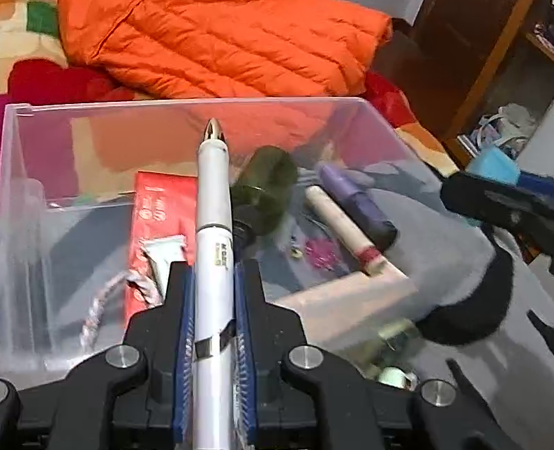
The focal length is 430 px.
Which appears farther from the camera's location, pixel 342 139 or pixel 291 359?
pixel 342 139

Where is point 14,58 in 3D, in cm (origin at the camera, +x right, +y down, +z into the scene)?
(-34.7, -21.6, 46.0)

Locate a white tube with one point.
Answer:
(165,256)

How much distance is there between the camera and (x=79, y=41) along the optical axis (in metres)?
0.50

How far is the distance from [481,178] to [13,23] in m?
0.64

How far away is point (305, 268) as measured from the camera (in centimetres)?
28.9

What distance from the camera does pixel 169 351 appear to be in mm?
85

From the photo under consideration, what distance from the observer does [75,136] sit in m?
0.24

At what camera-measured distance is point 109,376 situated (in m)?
0.07

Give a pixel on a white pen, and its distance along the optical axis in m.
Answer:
[214, 274], 0.115 m

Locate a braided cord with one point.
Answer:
(94, 317)

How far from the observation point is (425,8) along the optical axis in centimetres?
220.7

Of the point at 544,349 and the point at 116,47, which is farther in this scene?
the point at 116,47

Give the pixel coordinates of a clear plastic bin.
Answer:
(20, 204)

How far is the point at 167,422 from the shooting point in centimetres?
7.1

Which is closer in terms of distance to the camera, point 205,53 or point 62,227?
point 62,227

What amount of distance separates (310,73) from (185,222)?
347mm

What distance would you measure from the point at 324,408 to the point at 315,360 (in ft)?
0.04

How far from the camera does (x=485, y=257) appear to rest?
349 millimetres

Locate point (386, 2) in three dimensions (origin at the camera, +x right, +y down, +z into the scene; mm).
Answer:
(688, -1275, 2227)

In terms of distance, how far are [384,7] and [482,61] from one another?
69.0cm
